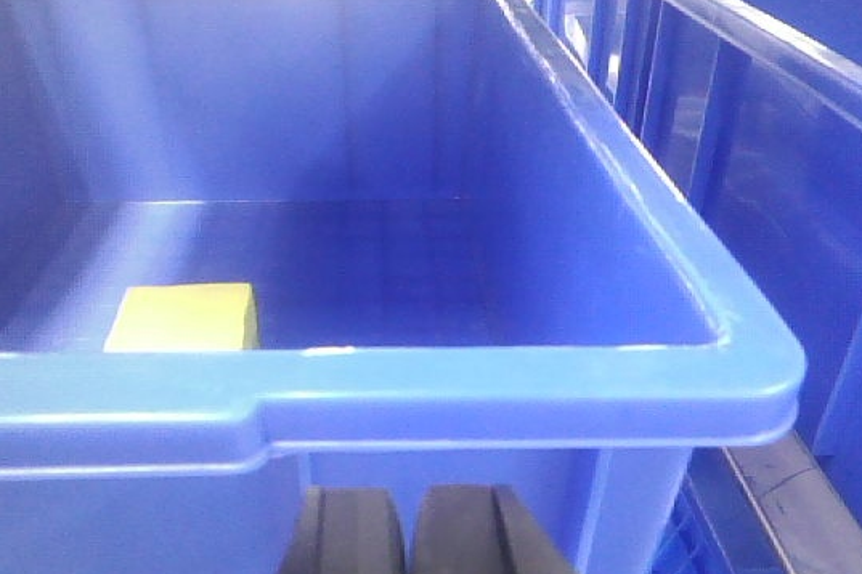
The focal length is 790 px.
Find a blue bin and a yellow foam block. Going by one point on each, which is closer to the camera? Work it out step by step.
Blue bin: at (378, 392), depth ~ 16.2 cm
Yellow foam block: at (182, 316), depth ~ 37.0 cm
Comparison: 16.2 < 37.0
Closer to the camera: blue bin
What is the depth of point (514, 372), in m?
0.167
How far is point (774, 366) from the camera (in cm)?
17.0
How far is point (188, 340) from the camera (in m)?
0.359
